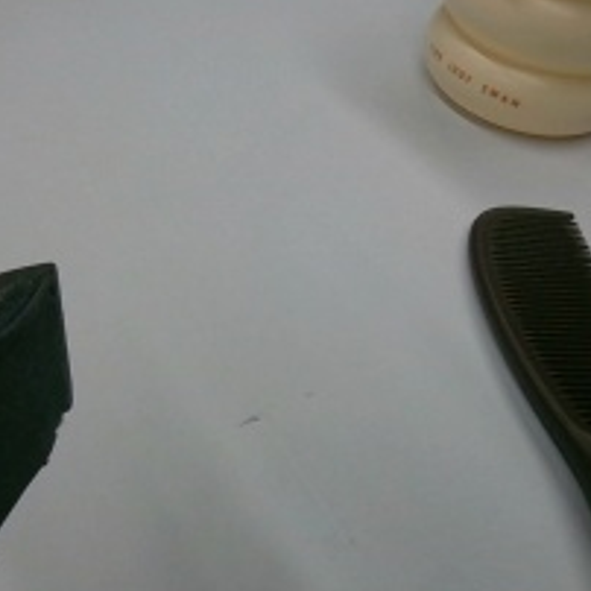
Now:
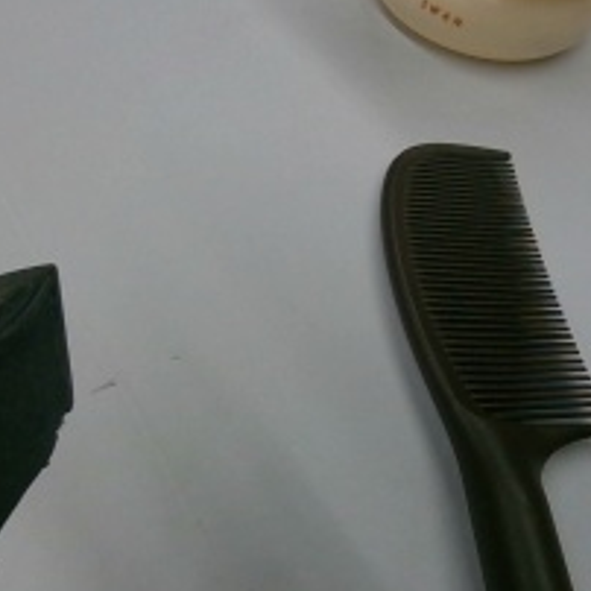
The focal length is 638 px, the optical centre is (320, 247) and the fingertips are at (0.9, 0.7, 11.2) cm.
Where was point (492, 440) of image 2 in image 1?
out of view
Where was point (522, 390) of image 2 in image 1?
out of view
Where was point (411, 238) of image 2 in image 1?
[504, 286]
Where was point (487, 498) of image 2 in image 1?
out of view
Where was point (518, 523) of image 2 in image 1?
out of view
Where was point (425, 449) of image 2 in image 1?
[545, 471]
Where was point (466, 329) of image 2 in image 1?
[567, 362]
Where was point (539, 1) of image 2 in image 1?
[582, 84]
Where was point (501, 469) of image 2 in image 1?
out of view
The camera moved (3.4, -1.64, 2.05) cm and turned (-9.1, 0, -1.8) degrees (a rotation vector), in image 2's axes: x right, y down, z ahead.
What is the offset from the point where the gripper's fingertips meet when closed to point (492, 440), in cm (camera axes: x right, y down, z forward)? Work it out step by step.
In image 1: out of view, so can't triangulate
Depth ≈ 15.7 cm
Right of the camera = (x - centre x) * depth / focal length = (492 - 320) * 15.7 / 638 = 4.2 cm
Down from the camera = (y - centre y) * depth / focal length = (440 - 247) * 15.7 / 638 = 4.7 cm
Offset = (right, down, depth) - fingertips = (4.2, 4.7, 15.7) - (0.9, 0.7, 11.2) = (3.3, 4.0, 4.5) cm
If I closed now, would that point be between the fingertips? no
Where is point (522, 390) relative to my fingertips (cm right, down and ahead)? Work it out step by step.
In image 1: out of view, so can't triangulate
Depth ≈ 16.9 cm
Right of the camera = (x - centre x) * depth / focal length = (522 - 320) * 16.9 / 638 = 5.4 cm
Down from the camera = (y - centre y) * depth / focal length = (390 - 247) * 16.9 / 638 = 3.8 cm
Offset = (right, down, depth) - fingertips = (5.4, 3.8, 16.9) - (0.9, 0.7, 11.2) = (4.5, 3.1, 5.7) cm
If I closed now, would that point be between the fingertips? no
